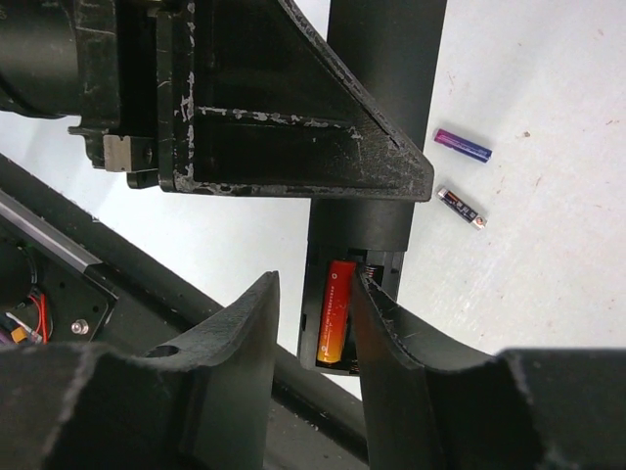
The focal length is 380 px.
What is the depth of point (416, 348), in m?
0.08
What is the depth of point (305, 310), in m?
0.15
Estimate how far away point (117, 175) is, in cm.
34.3
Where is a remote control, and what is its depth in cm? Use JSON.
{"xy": [362, 230], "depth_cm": 13.9}
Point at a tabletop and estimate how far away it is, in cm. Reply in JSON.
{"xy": [548, 274], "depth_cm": 28.8}
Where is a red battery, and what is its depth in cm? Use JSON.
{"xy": [337, 315], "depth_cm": 14.8}
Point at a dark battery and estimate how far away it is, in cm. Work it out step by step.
Position in the image: (460, 208)
Opposite edges: (438, 189), (483, 227)
Apparent size = sqrt((483 - 438)^2 + (227 - 189)^2) = 59 px
Real size ≈ 4.4 cm
Distance = focal length * real size / apparent size = 380 * 4.4 / 59 = 28.3 cm
